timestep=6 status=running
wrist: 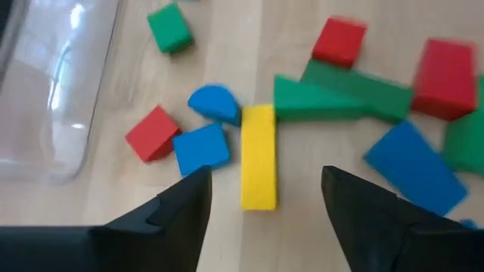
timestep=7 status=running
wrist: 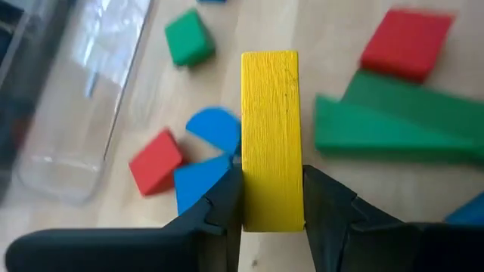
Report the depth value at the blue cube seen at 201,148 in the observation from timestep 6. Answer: 6.8in
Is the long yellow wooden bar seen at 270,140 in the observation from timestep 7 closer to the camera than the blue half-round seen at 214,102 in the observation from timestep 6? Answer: yes
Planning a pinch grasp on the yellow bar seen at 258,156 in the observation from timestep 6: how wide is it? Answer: 1.0in
